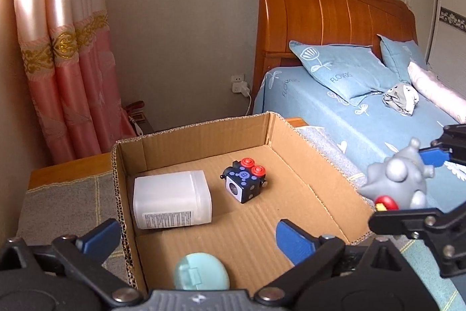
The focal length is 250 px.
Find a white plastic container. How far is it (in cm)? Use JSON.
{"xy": [171, 200], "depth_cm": 26.0}
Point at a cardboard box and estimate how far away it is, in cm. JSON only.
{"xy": [325, 192], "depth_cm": 29.5}
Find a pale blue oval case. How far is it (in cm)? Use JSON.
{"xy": [201, 276], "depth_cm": 21.6}
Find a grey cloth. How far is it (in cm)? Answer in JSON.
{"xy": [64, 202], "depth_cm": 32.0}
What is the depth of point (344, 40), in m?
1.143
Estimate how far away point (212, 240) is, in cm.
26.7
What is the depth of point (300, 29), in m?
1.043
